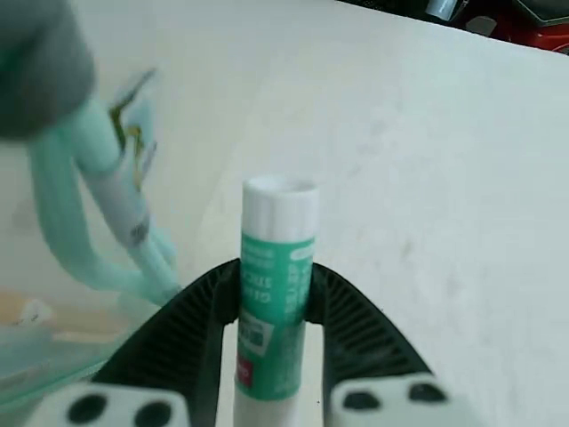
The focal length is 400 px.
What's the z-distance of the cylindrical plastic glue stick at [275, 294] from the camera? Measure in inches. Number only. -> 4.8
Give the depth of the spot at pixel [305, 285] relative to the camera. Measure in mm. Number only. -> 125
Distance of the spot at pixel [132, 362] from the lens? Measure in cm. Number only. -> 8.8
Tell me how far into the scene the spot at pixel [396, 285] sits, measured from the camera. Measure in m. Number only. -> 0.239
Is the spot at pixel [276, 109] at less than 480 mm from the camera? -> Yep.
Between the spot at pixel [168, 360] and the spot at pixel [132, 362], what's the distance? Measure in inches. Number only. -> 0.3
